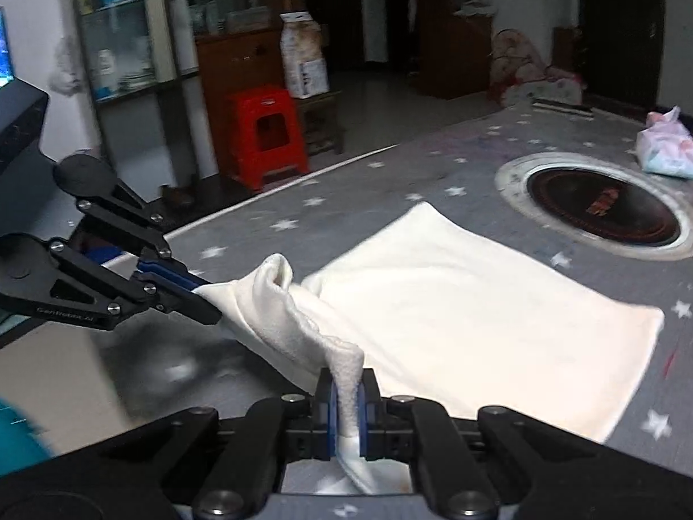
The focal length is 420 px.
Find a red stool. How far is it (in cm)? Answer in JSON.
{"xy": [267, 101], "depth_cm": 194.3}
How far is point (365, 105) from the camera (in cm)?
351.4
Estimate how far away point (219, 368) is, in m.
0.30
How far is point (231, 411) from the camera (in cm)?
27.1
